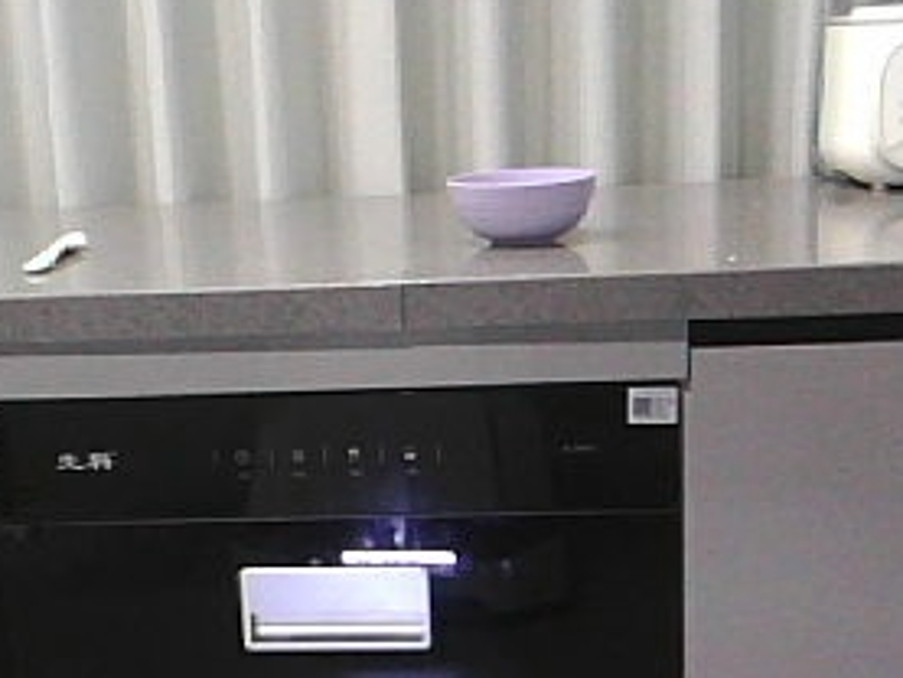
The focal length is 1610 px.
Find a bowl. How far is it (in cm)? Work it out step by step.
Pixel: (506, 203)
Edges: (460, 212), (586, 200)
Size in pixels = sqrt((586 - 460)^2 + (212 - 200)^2) = 127 px
Actual size ≈ 11.0 cm
Distance = focal length * actual size / size in pixels = 1610 * 11.0 / 127 = 139.4 cm
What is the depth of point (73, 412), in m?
1.348
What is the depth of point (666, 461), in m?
1.307
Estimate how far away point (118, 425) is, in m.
1.348
